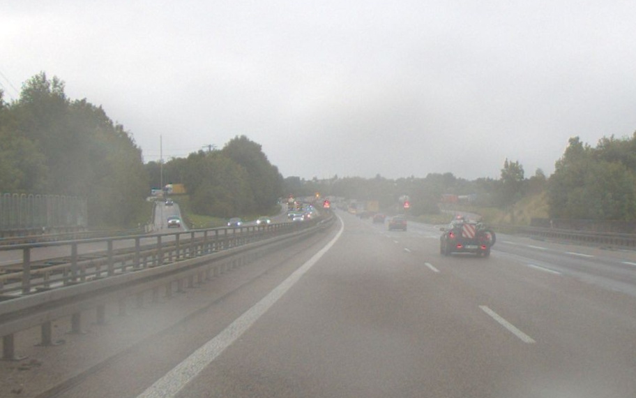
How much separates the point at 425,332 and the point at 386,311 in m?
3.48

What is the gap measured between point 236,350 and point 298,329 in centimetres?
290

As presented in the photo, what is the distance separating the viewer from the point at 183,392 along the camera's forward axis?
10.3 meters

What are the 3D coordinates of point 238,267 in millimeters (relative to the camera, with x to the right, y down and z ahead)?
(-2178, 1798, 31448)

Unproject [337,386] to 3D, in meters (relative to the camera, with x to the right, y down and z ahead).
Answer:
(0.19, 1.69, 10.66)

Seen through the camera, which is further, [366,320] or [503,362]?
[366,320]

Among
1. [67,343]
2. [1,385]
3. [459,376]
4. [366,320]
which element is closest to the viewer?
[1,385]

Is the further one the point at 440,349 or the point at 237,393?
the point at 440,349

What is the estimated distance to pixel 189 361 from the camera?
12499 millimetres

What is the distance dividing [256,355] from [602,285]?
16366mm

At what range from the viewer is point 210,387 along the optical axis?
1057 cm

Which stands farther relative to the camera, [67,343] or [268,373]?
[67,343]

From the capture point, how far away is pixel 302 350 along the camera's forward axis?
13.7 metres

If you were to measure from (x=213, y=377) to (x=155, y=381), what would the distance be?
57 centimetres

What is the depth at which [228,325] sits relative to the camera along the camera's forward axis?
55.8 feet

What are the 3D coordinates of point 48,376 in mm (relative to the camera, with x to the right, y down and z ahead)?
(-2513, 1586, 10691)

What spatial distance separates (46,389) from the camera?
9938 mm

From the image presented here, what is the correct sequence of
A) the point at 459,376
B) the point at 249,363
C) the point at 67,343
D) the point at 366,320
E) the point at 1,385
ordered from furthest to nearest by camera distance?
1. the point at 366,320
2. the point at 67,343
3. the point at 249,363
4. the point at 459,376
5. the point at 1,385

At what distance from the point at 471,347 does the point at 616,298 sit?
1061cm

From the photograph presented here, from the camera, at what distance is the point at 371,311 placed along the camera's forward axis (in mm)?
19438

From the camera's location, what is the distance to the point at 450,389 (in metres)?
10.5

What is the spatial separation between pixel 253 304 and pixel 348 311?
224 centimetres

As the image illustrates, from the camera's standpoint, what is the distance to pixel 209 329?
16.4 metres
